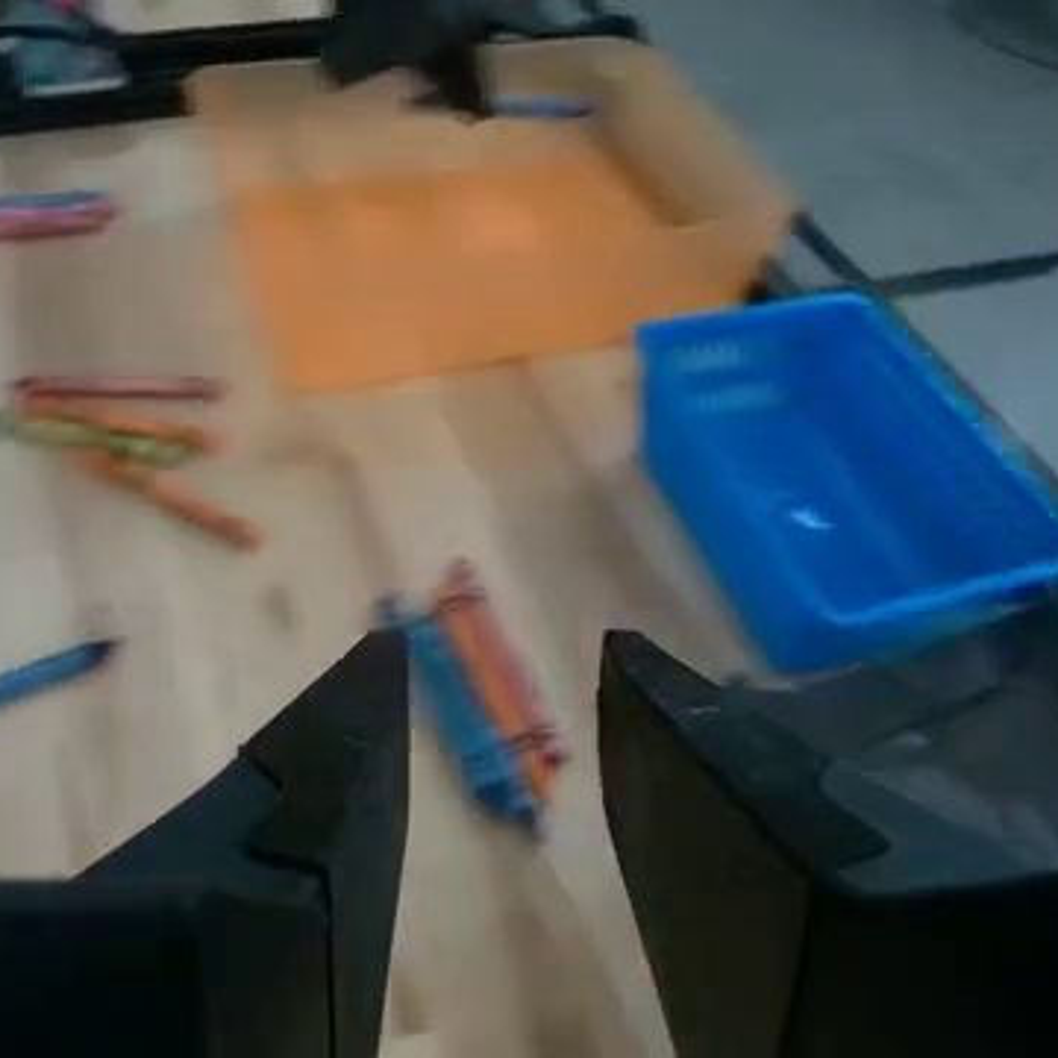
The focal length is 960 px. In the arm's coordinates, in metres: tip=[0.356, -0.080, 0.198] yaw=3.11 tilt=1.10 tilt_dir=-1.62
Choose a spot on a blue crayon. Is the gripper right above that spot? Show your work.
Blue crayon: pixel (22, 680)
Spot straight below the gripper: below the image
Error right in the image ≈ -0.143 m
Error up in the image ≈ 0.119 m
Image right, in the arm's axes = (cos(yaw), sin(yaw)) = (cos(3.11), sin(3.11)) = (-1.000, 0.032)
Image up, in the arm's axes = (-sin(yaw), cos(yaw)) = (-0.032, -1.000)
Move = error right · image right + error up · image up = -0.143 · (-1.000, 0.032) + 0.119 · (-0.032, -1.000) = (0.139, -0.124) m
Goal = tip + move = (0.356, -0.080) + (0.139, -0.124) = (0.495, -0.204) m
Length of the move = √(0.139² + (-0.124)²) = 0.186 m
Lined up (within 0.02 m)? 0.186 ≥ 0.02, so no
